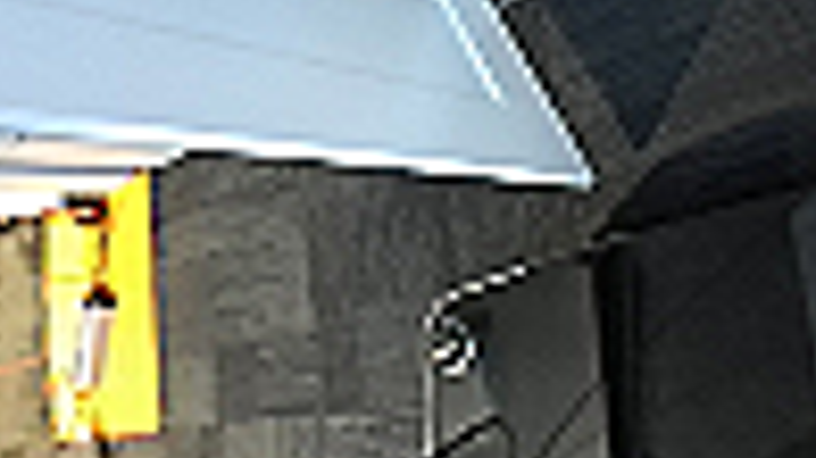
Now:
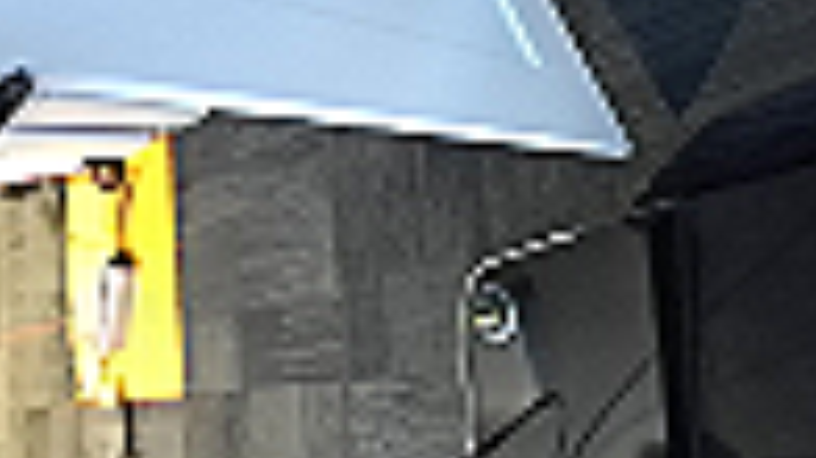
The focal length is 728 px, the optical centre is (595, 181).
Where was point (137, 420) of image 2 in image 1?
[112, 456]
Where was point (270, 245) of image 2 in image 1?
[247, 280]
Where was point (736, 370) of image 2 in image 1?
[674, 395]
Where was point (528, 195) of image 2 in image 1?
[495, 229]
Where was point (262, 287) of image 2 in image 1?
[238, 321]
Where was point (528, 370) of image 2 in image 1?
[486, 401]
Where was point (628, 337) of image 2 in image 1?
[576, 366]
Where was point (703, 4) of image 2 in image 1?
[655, 48]
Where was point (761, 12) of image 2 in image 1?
[710, 55]
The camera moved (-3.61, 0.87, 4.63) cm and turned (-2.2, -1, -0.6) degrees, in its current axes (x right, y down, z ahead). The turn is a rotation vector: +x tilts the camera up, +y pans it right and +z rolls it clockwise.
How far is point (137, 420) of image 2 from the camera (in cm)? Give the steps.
In image 1: (112, 456)
Lens distortion: small
Corrected for the turn = (112, 456) rotated by (2.2, 1, 0.6) degrees = (134, 417)
Shift in x = 134 − 137 = -3 px, too small to triangulate
Depth by eye ≈ 174.4 cm
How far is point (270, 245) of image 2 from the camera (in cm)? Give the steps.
In image 1: (247, 280)
Lens distortion: small
Corrected for the turn = (247, 280) rotated by (2.2, 1, 0.6) degrees = (263, 247)
Shift in x = 263 − 270 = -7 px, too small to triangulate
Depth by eye ≈ 142.9 cm
